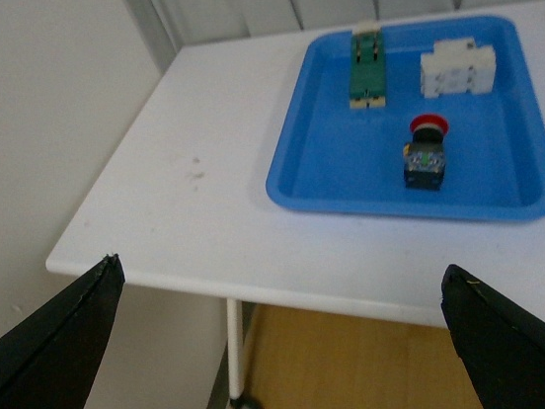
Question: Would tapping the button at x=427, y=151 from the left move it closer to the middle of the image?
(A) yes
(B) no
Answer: (B) no

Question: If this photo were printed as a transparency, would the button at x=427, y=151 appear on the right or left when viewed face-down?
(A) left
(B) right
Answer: (A) left

